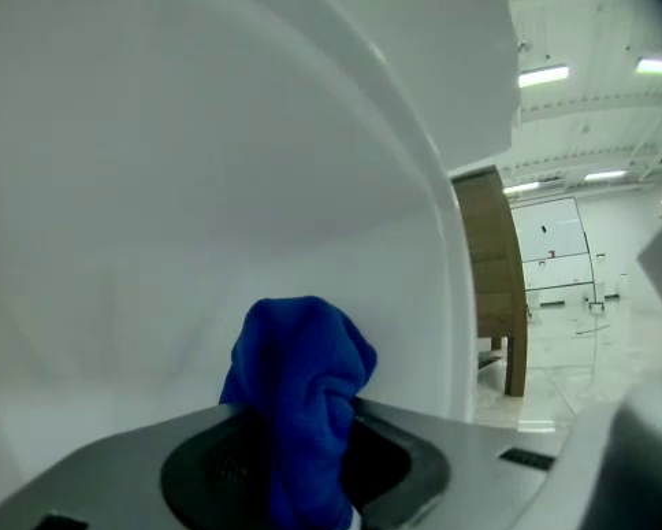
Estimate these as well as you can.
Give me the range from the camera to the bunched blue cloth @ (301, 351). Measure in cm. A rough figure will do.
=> 8 centimetres
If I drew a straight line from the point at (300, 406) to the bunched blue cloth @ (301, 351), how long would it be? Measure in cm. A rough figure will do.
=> 2 centimetres
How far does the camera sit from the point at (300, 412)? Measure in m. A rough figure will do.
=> 0.06 metres
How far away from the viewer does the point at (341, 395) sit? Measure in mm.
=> 75 millimetres
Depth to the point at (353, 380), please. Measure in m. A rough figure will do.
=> 0.08 metres
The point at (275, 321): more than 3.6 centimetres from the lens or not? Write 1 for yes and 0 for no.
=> 1
